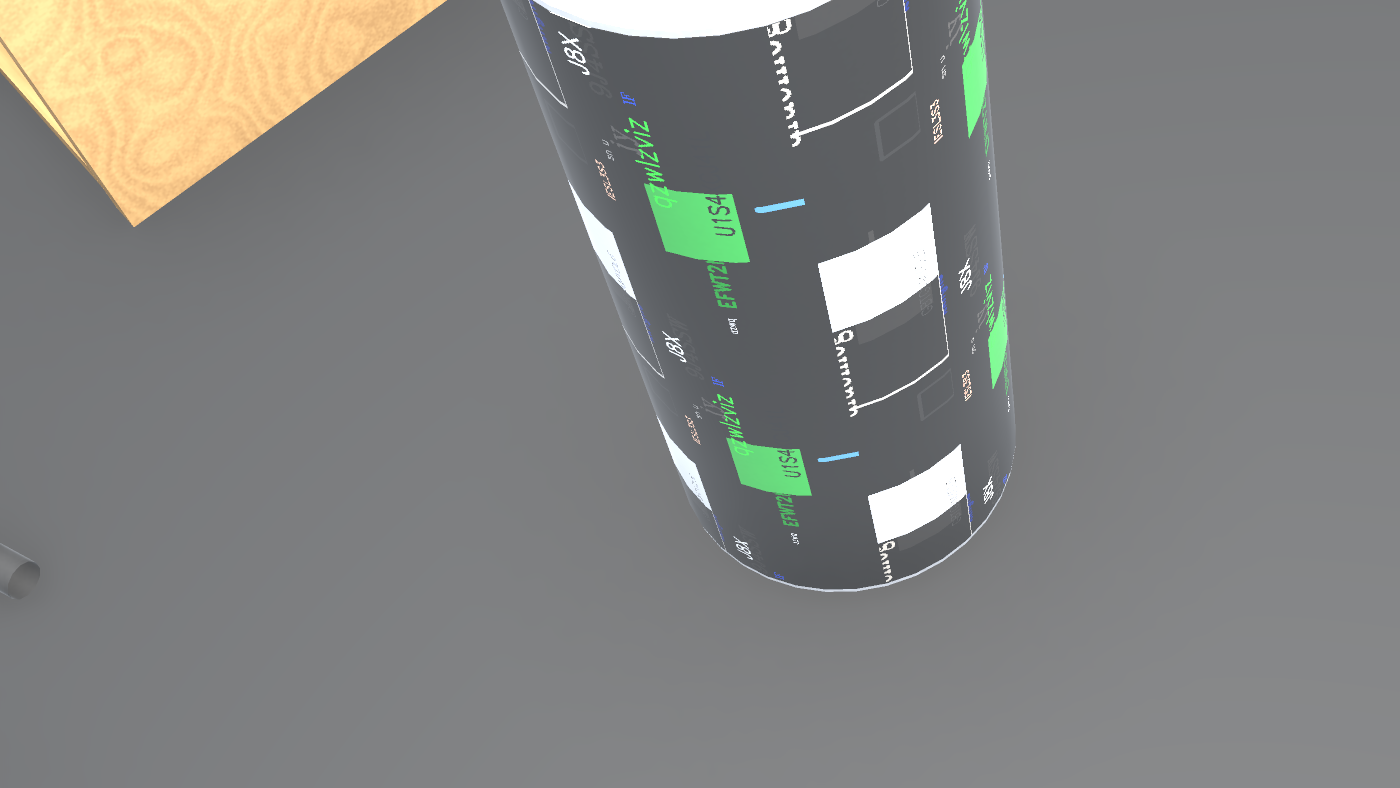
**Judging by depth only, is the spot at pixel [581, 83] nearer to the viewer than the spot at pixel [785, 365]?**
Yes.

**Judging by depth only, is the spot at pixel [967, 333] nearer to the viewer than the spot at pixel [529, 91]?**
Yes.

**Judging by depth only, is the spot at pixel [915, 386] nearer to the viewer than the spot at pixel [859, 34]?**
No.

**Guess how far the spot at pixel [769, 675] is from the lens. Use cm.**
30

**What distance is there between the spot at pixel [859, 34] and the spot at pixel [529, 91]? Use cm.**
18

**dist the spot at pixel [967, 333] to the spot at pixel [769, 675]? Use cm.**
7

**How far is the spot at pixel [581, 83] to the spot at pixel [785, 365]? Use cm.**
5

